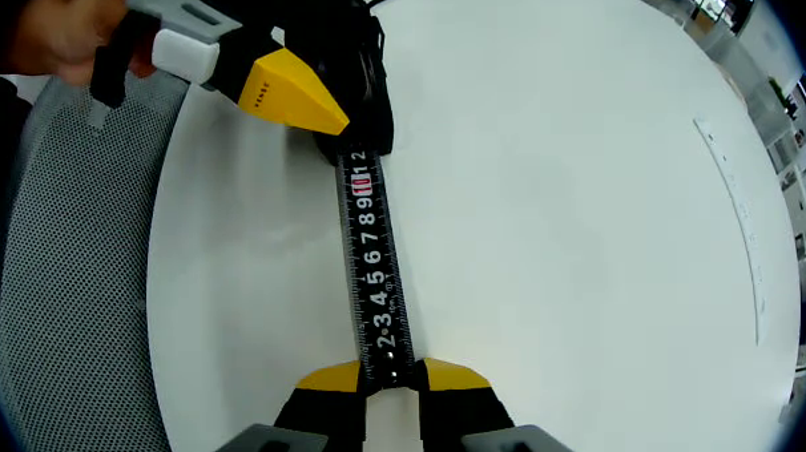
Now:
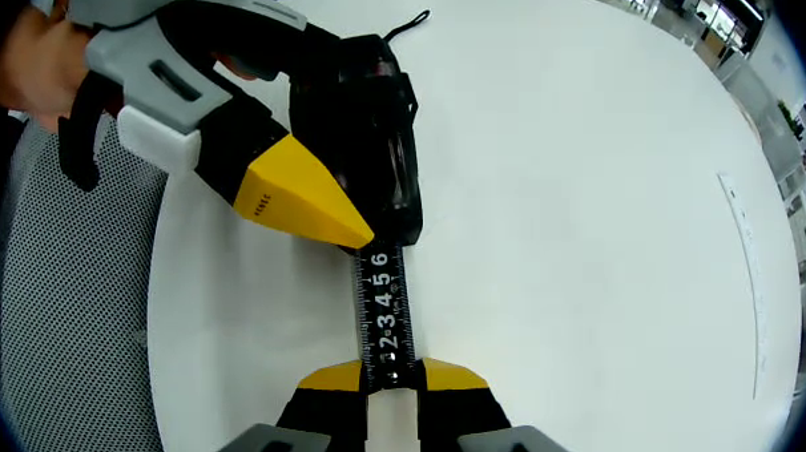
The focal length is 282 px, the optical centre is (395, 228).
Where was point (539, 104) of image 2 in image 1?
[502, 49]
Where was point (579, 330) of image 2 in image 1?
[553, 227]
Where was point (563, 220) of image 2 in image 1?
[526, 134]
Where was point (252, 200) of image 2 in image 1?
[254, 91]
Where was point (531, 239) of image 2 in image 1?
[496, 148]
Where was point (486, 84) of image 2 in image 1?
[453, 36]
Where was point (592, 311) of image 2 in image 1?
[564, 212]
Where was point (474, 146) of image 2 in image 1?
[441, 81]
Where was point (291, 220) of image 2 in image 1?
[283, 104]
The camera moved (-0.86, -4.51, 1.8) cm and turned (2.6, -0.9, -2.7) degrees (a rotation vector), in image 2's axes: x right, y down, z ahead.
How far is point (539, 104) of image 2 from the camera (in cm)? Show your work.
Same point in image 1: (502, 49)
Lens distortion: too large to triangulate
Depth: about 18.2 cm
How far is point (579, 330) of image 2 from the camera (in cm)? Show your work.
Same point in image 1: (553, 227)
Lens distortion: too large to triangulate
Depth: about 12.2 cm
